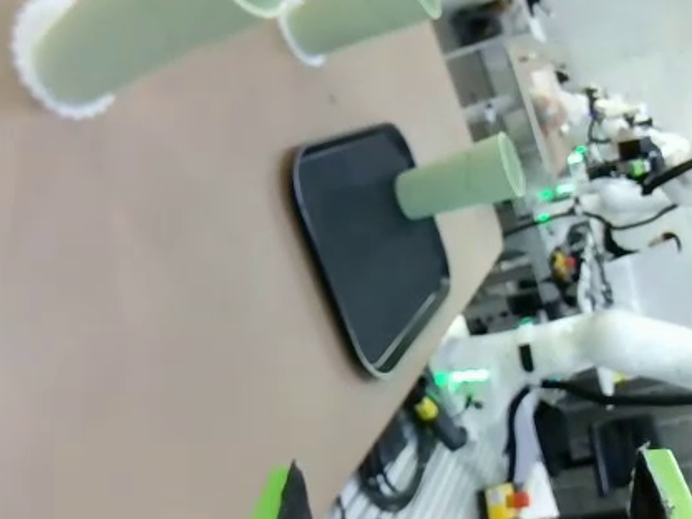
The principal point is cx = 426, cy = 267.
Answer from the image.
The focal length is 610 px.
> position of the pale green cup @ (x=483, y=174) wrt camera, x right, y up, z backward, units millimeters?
(72, 120, -763)
